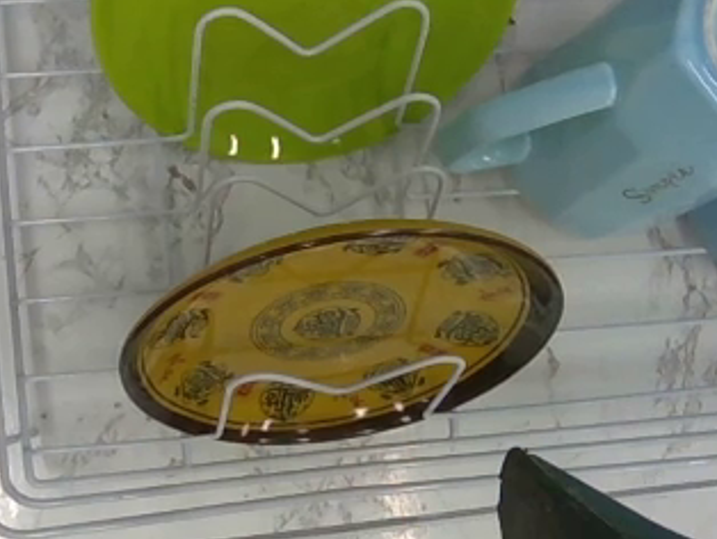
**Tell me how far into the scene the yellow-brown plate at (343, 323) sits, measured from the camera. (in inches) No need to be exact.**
12 in

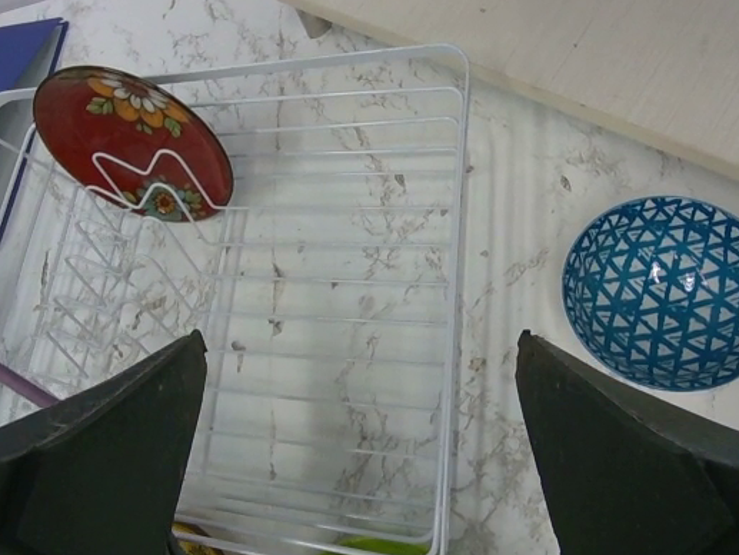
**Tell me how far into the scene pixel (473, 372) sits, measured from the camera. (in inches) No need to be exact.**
16 in

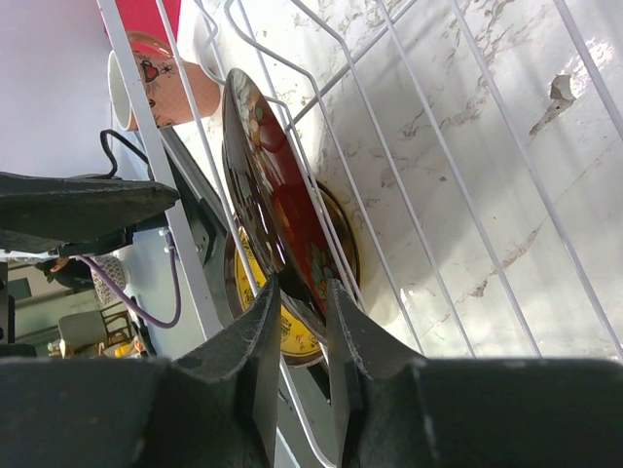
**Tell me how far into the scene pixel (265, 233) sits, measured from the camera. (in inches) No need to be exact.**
6 in

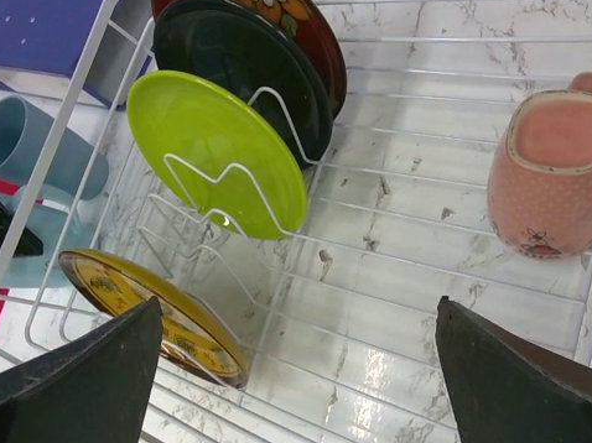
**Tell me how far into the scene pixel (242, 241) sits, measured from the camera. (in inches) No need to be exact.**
16 in

